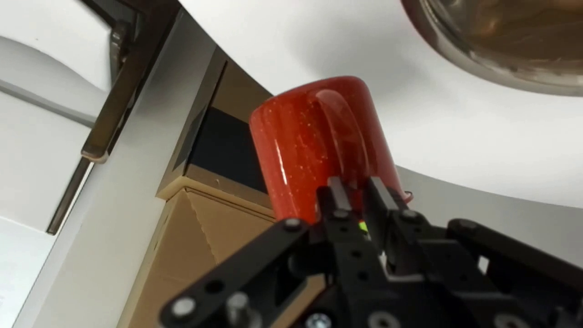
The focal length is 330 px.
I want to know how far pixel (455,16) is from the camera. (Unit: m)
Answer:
Approximately 0.182 m.
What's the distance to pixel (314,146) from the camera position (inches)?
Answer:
Around 6.8 in.
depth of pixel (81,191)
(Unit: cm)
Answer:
Its depth is about 89.8 cm.
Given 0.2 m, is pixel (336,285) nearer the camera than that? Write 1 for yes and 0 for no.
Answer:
1
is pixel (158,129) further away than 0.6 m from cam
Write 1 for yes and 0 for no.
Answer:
1
